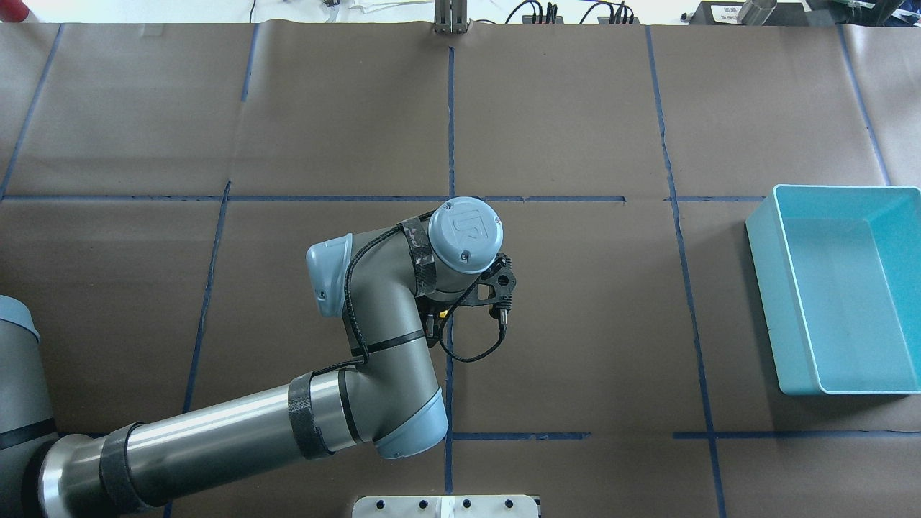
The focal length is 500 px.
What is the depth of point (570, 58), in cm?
101.9
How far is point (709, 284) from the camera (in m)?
0.85
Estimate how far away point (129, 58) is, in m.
1.00
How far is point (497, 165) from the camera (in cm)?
92.8
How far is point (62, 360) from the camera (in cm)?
79.0
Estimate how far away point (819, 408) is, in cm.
78.0
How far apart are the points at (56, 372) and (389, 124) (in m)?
0.68
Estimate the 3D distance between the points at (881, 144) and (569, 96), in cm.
58.8
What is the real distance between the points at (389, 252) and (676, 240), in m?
0.58
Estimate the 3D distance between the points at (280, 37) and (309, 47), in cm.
6.1
